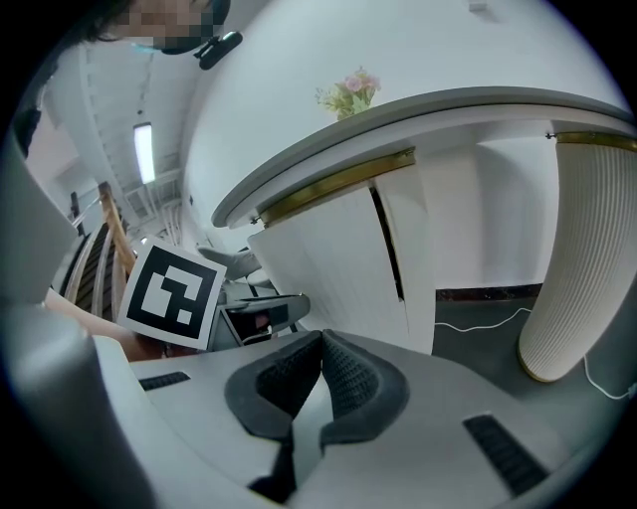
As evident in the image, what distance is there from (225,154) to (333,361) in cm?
168.6

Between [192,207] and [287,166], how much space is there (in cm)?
368.7

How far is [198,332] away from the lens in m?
0.089

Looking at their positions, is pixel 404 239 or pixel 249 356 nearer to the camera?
pixel 249 356

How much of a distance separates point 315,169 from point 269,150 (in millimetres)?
984

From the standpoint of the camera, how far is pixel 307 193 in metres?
0.212

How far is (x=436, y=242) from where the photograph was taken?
577 mm

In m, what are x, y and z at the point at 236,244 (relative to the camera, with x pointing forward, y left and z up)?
(1.907, 1.141, 0.142)

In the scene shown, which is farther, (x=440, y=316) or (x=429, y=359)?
(x=440, y=316)

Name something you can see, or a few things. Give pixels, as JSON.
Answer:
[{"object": "fluted table leg", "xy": [571, 267]}]

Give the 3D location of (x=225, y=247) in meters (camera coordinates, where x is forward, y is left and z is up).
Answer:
(2.299, 1.590, 0.124)

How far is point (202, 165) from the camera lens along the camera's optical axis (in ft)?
4.847

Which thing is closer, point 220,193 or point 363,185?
point 363,185

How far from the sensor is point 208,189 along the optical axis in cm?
166.8

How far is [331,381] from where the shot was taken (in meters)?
0.082

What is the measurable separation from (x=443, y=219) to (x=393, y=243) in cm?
52.1

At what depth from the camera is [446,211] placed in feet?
1.624

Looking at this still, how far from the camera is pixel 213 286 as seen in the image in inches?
4.19
